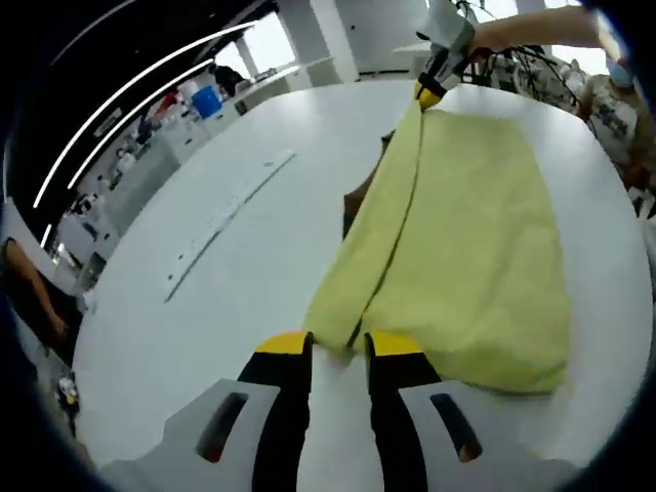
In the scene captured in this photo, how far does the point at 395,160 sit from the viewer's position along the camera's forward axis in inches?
8.90

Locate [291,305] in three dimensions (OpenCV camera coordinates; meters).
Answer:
(-0.036, 0.051, 0.165)

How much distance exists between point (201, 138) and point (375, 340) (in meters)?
2.359

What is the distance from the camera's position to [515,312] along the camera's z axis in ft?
0.338

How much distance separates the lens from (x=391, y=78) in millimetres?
3184

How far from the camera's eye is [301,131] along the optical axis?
0.380 metres

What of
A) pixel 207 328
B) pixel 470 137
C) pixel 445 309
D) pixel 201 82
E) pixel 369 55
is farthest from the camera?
pixel 201 82

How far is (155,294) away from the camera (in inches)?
9.09

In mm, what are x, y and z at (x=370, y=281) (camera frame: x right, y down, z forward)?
(23, 28, 148)

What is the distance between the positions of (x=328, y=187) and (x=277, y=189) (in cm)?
7.6

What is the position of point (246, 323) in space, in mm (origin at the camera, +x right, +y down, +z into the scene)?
(-77, 70, 166)

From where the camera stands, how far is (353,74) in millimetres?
3420

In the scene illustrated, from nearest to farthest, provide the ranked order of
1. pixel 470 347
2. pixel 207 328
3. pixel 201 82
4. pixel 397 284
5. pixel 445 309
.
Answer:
pixel 470 347, pixel 445 309, pixel 397 284, pixel 207 328, pixel 201 82

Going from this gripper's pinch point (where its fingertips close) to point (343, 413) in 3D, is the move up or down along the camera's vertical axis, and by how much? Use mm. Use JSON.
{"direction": "down", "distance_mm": 57}

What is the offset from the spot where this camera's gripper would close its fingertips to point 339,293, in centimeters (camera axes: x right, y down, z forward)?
(0.5, -1.5, 2.3)

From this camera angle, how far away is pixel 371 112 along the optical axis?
356 mm

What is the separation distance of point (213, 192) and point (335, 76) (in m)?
4.103

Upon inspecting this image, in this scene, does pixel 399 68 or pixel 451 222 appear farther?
pixel 399 68

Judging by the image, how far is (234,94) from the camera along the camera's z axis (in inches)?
108.59

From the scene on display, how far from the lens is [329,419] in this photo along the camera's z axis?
104 millimetres

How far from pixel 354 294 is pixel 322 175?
16.8 centimetres

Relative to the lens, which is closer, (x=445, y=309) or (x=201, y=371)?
(x=445, y=309)

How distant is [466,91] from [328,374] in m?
0.577

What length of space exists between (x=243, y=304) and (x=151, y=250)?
319 millimetres

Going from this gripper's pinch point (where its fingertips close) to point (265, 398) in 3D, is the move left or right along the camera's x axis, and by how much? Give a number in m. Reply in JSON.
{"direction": "left", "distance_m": 0.021}

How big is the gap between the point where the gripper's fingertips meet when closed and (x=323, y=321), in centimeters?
1.4
